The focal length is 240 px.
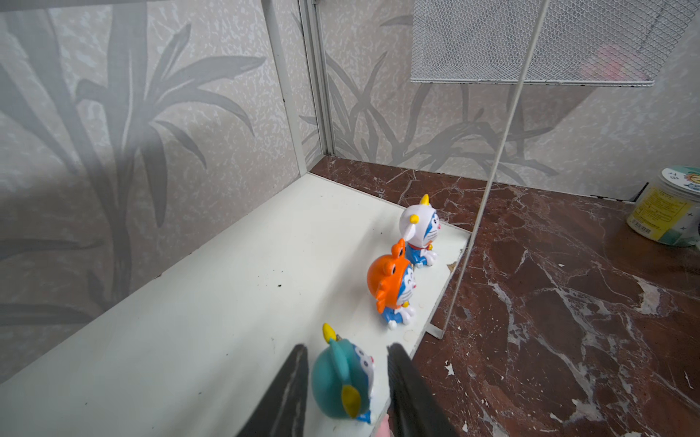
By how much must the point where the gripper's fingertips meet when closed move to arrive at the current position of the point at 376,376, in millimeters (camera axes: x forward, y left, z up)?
(43, -16, -32)

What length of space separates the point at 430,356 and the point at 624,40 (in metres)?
0.543

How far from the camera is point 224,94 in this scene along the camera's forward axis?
0.440 metres

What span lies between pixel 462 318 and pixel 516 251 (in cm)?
16.1

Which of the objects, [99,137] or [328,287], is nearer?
[328,287]

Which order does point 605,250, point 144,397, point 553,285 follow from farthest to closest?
point 605,250, point 553,285, point 144,397

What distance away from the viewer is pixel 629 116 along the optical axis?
448 mm

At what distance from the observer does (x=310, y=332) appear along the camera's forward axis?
15.8cm

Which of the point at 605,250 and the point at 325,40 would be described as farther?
the point at 325,40

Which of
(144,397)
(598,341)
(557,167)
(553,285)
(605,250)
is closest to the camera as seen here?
(144,397)

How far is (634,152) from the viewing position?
473mm

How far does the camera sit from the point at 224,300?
18.1 centimetres

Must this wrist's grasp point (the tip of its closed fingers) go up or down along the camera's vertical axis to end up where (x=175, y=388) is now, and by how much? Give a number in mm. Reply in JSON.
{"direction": "down", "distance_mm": 41}

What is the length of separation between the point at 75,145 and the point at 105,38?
124 millimetres

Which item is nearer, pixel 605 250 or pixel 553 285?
pixel 553 285

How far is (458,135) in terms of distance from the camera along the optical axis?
1.951 ft

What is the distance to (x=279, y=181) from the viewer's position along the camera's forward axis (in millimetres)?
615

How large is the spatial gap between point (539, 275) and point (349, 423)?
370 mm

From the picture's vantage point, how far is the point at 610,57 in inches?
13.78

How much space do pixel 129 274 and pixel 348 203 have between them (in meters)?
0.347

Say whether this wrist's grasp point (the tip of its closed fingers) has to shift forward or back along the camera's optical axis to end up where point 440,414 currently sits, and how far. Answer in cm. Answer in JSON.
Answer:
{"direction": "back", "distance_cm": 3.3}

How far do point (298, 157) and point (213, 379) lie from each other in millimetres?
215

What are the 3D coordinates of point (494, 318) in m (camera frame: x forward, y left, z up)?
(0.322, -0.192, -0.125)

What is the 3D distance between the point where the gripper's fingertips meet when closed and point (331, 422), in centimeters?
5.5

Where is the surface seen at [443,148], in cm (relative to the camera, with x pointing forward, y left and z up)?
(62.8, -24.1, 16.6)

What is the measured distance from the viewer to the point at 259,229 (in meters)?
0.237

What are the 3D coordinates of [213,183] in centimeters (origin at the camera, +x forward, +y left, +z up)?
(45.3, 25.0, 5.8)
